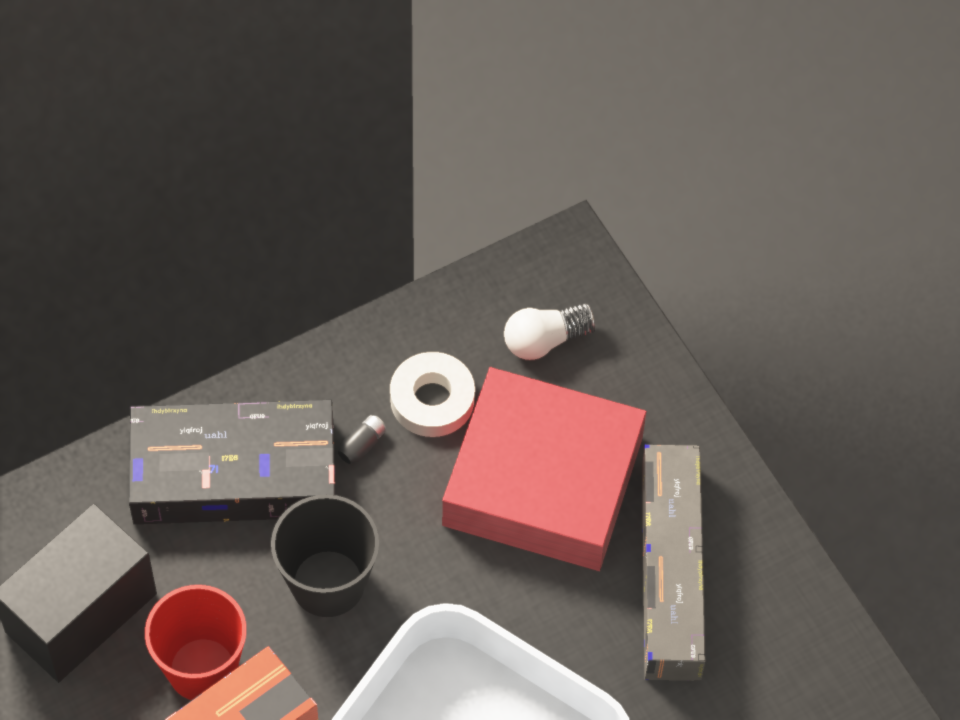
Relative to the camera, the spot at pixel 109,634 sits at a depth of 2.20 metres.
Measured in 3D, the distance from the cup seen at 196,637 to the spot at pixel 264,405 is 0.20 metres.
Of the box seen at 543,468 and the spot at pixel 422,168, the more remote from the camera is the spot at pixel 422,168.
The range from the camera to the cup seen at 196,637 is 2.20 metres.
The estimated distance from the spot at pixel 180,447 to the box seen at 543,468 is 0.29 metres.
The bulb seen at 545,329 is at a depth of 2.30 metres.
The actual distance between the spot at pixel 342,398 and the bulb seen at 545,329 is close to 0.18 metres.
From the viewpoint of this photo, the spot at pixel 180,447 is 2.24 metres away.
